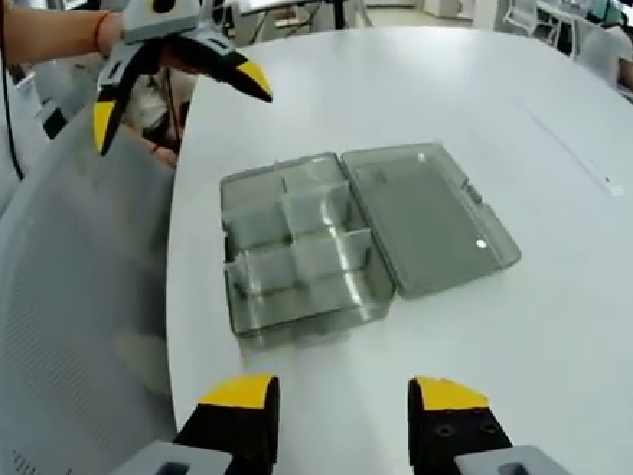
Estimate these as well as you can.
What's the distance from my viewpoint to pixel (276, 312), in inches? 9
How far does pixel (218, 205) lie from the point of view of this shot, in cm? 33
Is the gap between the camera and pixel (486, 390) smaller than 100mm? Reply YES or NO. NO
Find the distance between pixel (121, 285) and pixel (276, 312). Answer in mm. 160
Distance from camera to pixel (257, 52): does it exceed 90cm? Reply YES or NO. NO
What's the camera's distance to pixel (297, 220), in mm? 275
